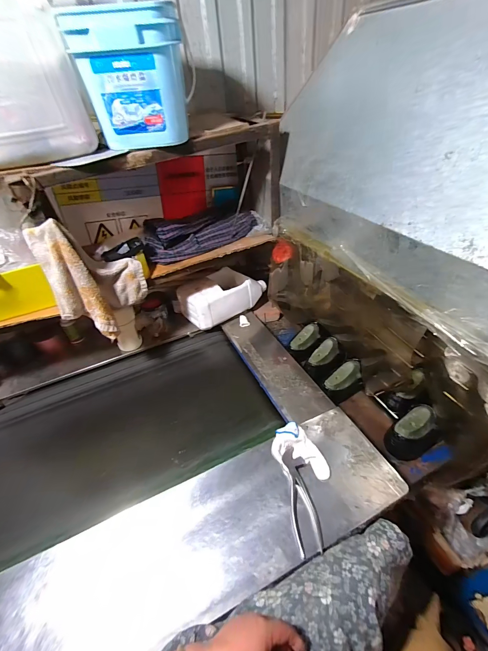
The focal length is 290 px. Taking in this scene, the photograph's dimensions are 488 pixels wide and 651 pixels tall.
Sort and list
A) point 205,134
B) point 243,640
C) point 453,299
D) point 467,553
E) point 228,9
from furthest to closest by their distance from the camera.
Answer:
1. point 467,553
2. point 228,9
3. point 205,134
4. point 453,299
5. point 243,640

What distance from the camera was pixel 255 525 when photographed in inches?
21.92

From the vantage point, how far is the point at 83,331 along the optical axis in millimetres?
1029

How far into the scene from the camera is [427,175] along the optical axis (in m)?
0.482

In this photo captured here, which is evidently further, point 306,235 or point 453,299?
point 306,235

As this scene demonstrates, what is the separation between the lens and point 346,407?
820 mm

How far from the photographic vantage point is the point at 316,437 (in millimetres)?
674

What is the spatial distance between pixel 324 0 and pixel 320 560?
4.510 feet

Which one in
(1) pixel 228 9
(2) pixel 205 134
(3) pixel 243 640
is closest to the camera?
(3) pixel 243 640

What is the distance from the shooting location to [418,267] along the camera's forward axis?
1.731 feet

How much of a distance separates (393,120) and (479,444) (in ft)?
2.183

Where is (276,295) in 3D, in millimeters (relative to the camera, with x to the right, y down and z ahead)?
(114, -106, 1035)

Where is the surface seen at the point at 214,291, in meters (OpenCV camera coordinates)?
(-0.096, -0.111, 0.956)

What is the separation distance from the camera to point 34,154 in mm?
564

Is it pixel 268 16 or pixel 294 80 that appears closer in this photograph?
pixel 268 16

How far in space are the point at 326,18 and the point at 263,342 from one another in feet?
3.217

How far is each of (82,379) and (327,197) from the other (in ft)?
2.759

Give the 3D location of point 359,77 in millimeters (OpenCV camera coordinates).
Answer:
(225, -484, 570)

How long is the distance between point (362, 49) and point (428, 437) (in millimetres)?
829

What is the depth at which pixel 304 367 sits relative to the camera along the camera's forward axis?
867mm

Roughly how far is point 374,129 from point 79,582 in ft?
3.225

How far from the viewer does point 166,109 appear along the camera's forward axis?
574 millimetres

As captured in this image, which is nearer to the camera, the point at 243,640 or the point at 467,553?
the point at 243,640
